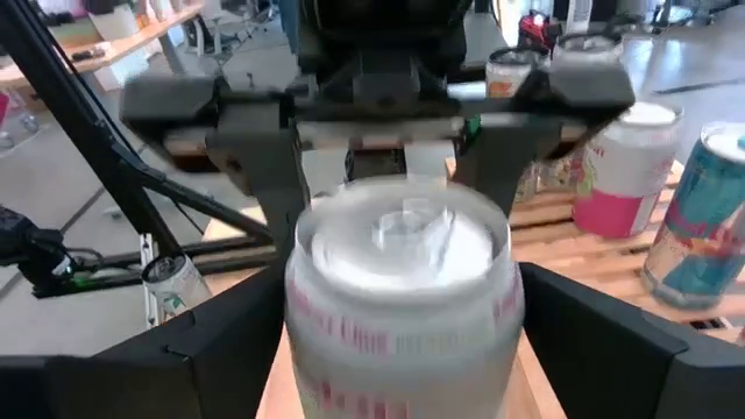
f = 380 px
(1) Would moving the lid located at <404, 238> leftward in the camera view bring it horizontally closer to the blue can located at <694, 262>?
Solution: no
(2) For the Spindrift can located at <404, 283> and the blue can located at <694, 262> to be equally far from the camera by moving only the Spindrift can located at <404, 283>, should the Spindrift can located at <404, 283> go toward the camera or away from the camera?
Solution: away from the camera
(3) If this photo were flipped left-to-right, would the Spindrift can located at <404, 283> appear to the left or right of the blue can located at <694, 262>?
Solution: right
(4) The pink can located at <630, 153> is not as close as the lid to which side edge of the photo, left or right?
Solution: left
(5) If the image is revealed gradually from the bottom up, which of the pink can located at <630, 153> or the lid appears last?
Solution: the pink can
(6) If the image were rotated by 180 degrees, would the pink can located at <630, 153> lie to the left or right of the Spindrift can located at <404, 283>?
Solution: left
